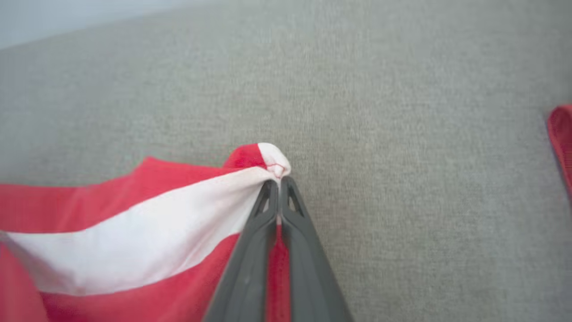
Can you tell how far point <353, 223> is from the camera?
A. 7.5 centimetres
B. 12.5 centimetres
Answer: B
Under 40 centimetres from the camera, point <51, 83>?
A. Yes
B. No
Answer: A
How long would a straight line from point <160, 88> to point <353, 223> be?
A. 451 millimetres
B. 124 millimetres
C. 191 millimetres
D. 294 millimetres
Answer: C
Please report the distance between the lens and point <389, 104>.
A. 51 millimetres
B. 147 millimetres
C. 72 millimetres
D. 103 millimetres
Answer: B
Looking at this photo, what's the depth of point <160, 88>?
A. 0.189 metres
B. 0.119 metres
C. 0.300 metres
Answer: A
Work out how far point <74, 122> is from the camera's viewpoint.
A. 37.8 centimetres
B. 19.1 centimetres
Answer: B
